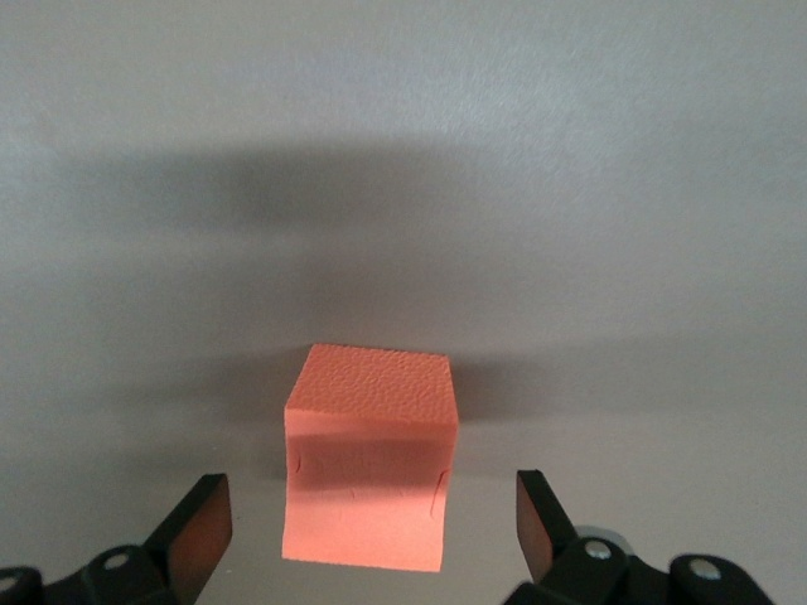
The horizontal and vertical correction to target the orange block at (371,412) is 0.1 cm to the left and 2.4 cm up.
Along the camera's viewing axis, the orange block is 16.0 cm out.
